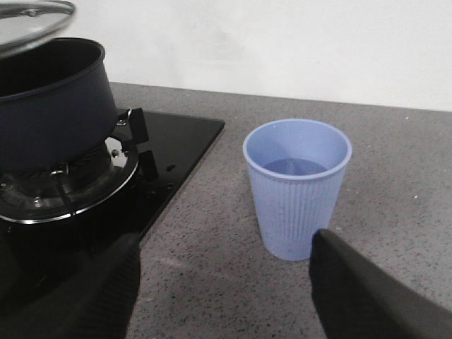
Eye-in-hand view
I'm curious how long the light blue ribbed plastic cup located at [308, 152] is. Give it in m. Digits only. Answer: 0.119
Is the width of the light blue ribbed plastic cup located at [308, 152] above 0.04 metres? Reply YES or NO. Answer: YES
